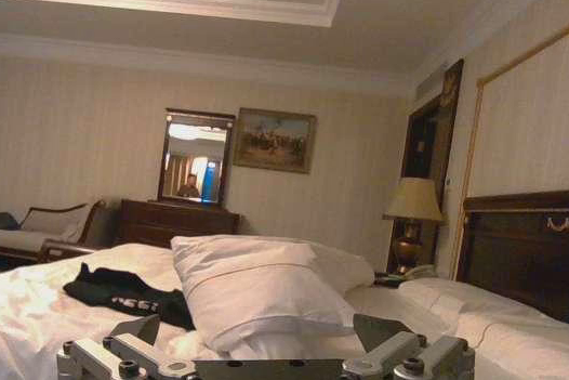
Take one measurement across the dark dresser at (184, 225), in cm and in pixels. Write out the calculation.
Real span ≈ 111.2 cm
Edges: (120, 220), (237, 230)
Span in pixels = √((237 − 120)² + (230 − 220)²) = 117 px
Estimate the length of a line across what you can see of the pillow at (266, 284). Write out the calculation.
Real span ≈ 35.9 cm
Edges: (185, 296), (321, 277)
Span in pixels = √((321 − 185)² + (296 − 277)²) = 137 px
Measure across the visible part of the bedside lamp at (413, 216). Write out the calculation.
Real span ≈ 52.0 cm
Edges: (404, 177), (421, 249)
Span in pixels = √((421 − 404)² + (249 − 177)²) = 74 px
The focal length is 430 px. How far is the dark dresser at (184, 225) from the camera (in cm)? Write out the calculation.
Depth = focal length × real span / span in pixels = 430 × 111.2 / 117 = 408.7 cm
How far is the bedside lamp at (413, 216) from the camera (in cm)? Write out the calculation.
Depth = focal length × real span / span in pixels = 430 × 52.0 / 74 = 302.2 cm
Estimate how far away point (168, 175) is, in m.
4.401
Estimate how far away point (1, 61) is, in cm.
451.3
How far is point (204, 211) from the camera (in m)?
3.950
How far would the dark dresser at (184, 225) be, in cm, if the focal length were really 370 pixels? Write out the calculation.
Depth = focal length × real span / span in pixels = 370 × 111.2 / 117 = 351.7 cm
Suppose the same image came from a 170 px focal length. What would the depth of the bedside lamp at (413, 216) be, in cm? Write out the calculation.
Depth = focal length × real span / span in pixels = 170 × 52.0 / 74 = 119.5 cm
